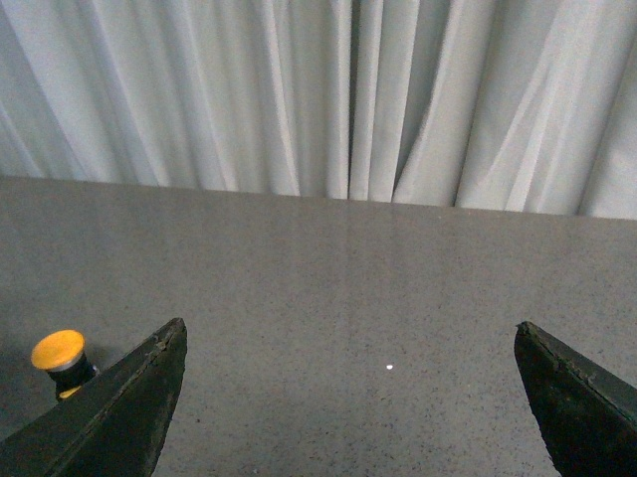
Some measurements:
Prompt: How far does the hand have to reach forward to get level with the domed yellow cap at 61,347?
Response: 15.3 centimetres

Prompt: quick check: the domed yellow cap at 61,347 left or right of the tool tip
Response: left

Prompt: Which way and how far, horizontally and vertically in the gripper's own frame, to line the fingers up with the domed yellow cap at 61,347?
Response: left: 21.4 centimetres, then down: 15.9 centimetres

